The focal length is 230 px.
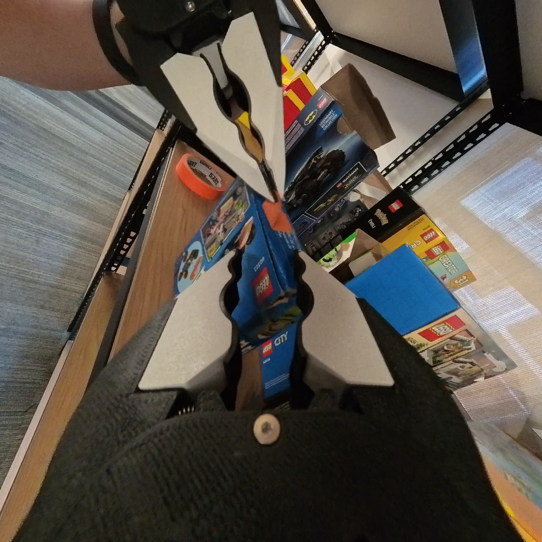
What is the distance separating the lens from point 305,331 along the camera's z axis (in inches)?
3.11

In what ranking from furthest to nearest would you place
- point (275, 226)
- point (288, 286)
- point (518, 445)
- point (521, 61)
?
point (521, 61), point (518, 445), point (275, 226), point (288, 286)

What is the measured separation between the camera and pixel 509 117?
569 mm

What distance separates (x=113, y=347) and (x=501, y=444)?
1.151ft

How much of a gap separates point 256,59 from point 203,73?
32 millimetres

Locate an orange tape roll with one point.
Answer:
[199,176]

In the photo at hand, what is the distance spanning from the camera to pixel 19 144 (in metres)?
1.531

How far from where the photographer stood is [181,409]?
0.062m

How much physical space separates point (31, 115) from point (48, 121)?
0.098 meters

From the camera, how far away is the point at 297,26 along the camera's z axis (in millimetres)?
1832

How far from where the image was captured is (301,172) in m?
0.393

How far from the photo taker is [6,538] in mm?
384

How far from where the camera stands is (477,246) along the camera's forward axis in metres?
0.552

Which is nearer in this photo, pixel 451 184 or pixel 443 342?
pixel 443 342

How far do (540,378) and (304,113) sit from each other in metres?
0.638

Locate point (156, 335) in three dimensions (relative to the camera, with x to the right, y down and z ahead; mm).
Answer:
(-39, 22, 78)

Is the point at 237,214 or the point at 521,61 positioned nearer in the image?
the point at 237,214

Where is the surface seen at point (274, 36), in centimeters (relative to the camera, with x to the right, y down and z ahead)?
(0.2, -13.4, 13.0)

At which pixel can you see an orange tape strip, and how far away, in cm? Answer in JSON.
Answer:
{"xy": [277, 217], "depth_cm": 17.2}
